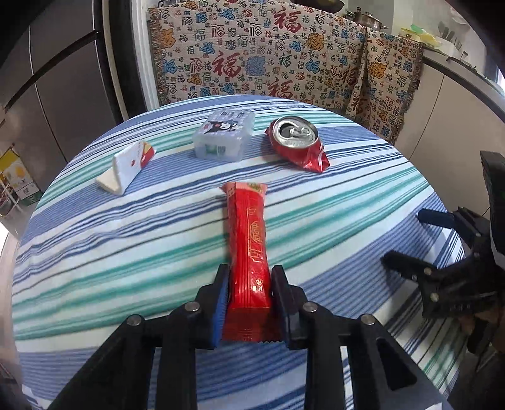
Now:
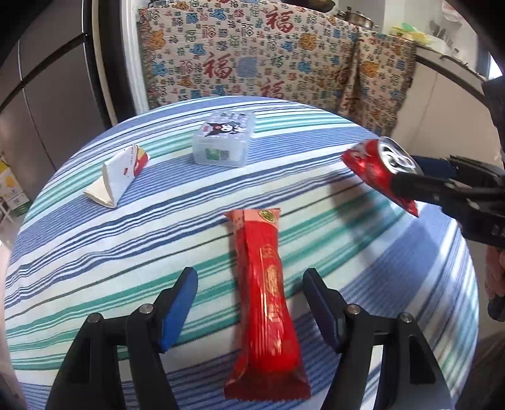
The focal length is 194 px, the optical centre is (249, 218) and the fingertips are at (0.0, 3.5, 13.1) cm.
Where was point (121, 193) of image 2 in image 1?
[129, 182]
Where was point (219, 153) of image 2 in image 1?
[217, 148]
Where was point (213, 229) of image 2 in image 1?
[207, 214]
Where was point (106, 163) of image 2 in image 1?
[116, 155]
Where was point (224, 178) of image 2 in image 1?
[221, 171]
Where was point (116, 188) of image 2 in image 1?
[124, 177]
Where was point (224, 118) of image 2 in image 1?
[224, 117]
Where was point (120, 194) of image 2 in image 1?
[127, 183]
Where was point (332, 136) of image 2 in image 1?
[330, 134]
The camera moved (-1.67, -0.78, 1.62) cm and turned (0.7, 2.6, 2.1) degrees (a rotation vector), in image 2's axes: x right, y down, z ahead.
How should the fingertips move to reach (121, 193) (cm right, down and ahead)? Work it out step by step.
Same point in image 1: (129, 182)
Lens distortion: too large to triangulate
Estimated depth ~ 15.6 cm
Right of the camera ~ -12.2 cm
Down from the camera ~ -2.4 cm
From the fingertips = (right, down, depth) - fingertips = (-12.2, -2.4, 15.6) - (0.0, 3.5, 13.1) = (-12.2, -5.9, 2.5) cm
Would the fingertips close on that exact spot? no
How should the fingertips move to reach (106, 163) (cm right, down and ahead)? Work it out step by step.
Same point in image 1: (116, 155)
Lens distortion: too large to triangulate
Estimated depth ~ 12.1 cm
Right of the camera ~ -11.6 cm
Down from the camera ~ -4.4 cm
From the fingertips = (right, down, depth) - fingertips = (-11.6, -4.4, 12.1) - (0.0, 3.5, 13.1) = (-11.6, -7.9, -1.0) cm
Would the fingertips close on that exact spot? no
